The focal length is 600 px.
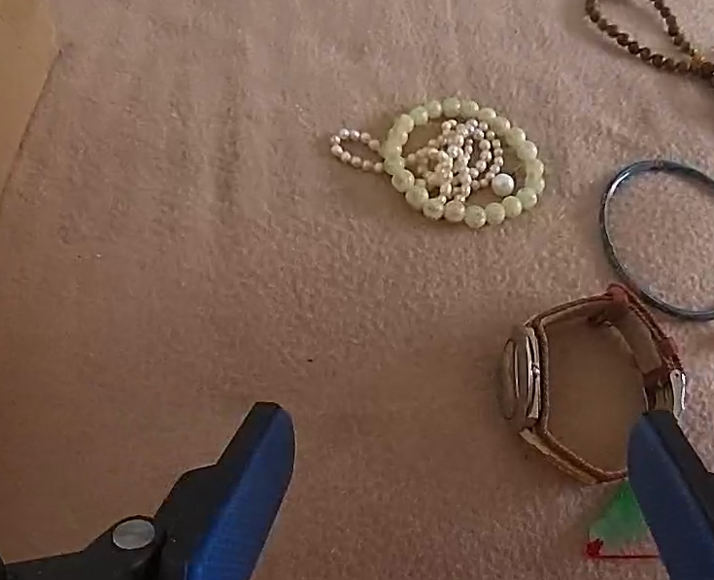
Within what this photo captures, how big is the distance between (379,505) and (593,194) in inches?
5.42

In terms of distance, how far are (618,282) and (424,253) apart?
0.230 ft

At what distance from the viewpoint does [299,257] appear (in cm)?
20.2

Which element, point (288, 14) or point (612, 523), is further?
point (288, 14)

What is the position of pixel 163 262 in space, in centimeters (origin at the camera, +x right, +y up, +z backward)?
(-6.8, 0.9, -20.2)

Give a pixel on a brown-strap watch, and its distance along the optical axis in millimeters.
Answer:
[585, 383], 183 millimeters

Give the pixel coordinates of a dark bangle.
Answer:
(679, 252)

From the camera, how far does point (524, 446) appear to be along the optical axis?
0.18 meters

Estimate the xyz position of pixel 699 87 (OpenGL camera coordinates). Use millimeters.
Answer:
(159, 96, -238)

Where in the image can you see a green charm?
(624,519)

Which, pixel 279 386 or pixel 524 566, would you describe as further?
pixel 279 386

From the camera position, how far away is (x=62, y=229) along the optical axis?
0.21 metres

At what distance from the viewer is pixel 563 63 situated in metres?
0.24

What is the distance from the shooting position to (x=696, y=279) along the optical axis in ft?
0.65

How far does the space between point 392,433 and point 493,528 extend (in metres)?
0.04

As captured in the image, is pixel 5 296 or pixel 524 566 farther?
pixel 5 296

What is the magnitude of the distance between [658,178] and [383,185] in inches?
4.39

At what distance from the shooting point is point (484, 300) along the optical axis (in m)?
0.20

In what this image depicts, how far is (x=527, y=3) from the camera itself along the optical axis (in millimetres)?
257

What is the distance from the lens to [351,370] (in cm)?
18.6
